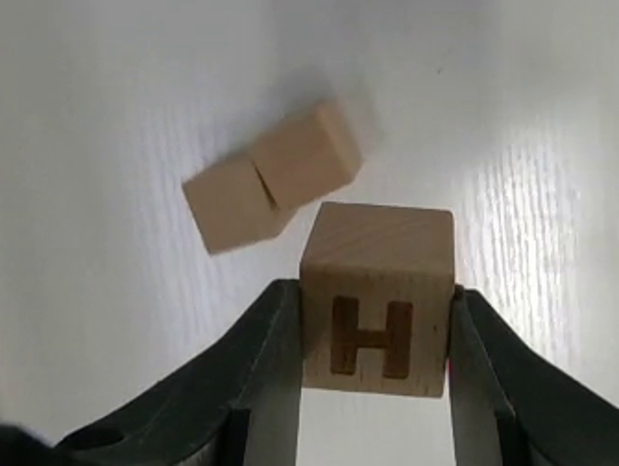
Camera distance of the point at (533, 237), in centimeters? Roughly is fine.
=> It's roughly 28 centimeters from the lens.
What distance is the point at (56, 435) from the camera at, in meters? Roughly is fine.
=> That's 0.35 meters.
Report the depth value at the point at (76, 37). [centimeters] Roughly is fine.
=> Maybe 29 centimeters.
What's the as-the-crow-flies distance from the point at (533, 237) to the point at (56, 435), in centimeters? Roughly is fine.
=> 24 centimeters or so.
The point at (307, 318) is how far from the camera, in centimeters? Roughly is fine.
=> It's about 14 centimeters away.
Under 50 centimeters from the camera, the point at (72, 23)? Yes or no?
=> Yes.
